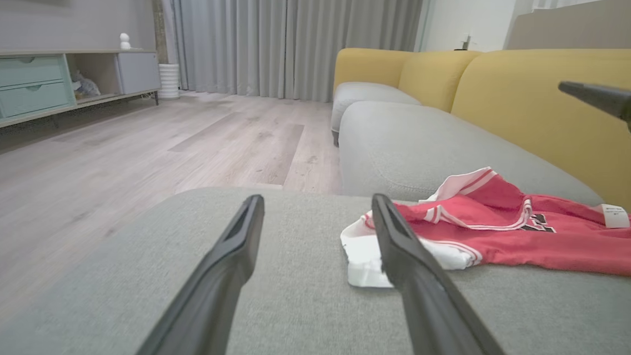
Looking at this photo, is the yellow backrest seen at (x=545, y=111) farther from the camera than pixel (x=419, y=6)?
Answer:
no
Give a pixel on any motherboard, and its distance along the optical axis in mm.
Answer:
I don't see any motherboard in this image.
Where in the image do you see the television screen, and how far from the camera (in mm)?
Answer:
This image doesn't seem to have a television screen in it.
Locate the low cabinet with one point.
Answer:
(x=29, y=83)
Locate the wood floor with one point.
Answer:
(x=128, y=154)
